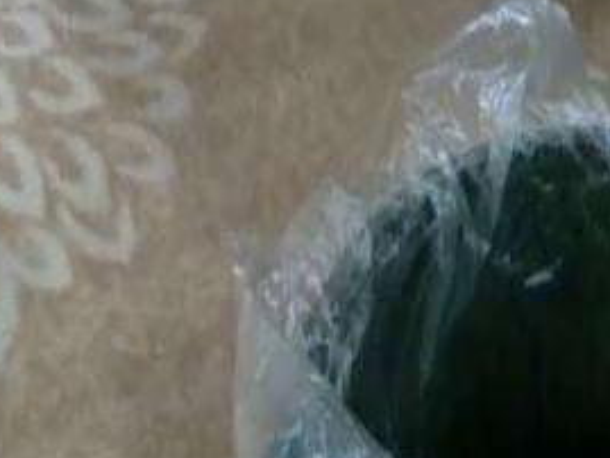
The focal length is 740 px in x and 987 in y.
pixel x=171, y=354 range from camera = 47 centimetres
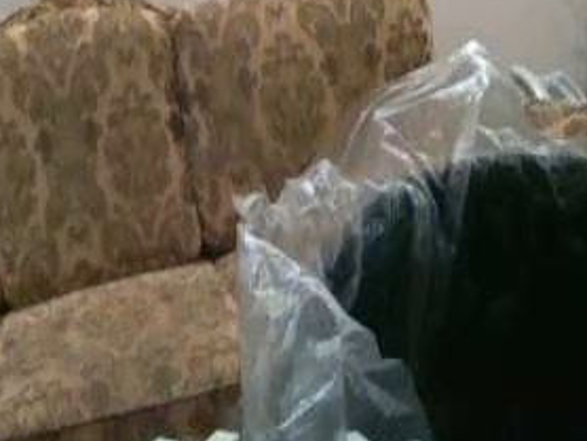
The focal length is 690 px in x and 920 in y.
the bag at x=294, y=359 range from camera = 23 centimetres
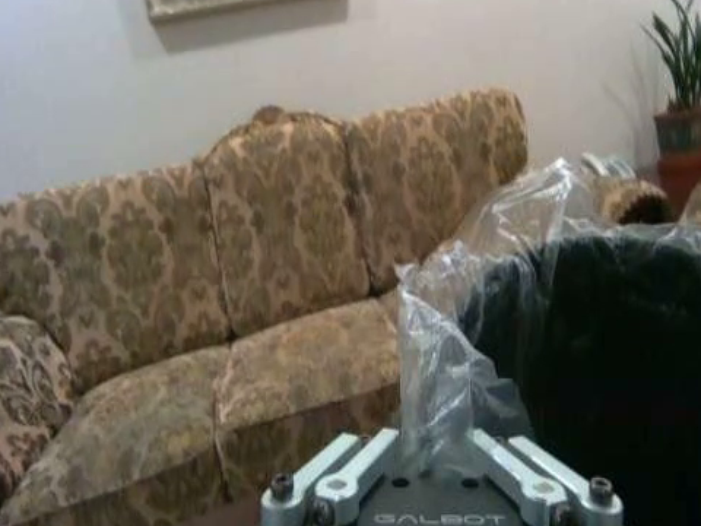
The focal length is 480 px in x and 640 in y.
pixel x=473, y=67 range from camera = 219 centimetres
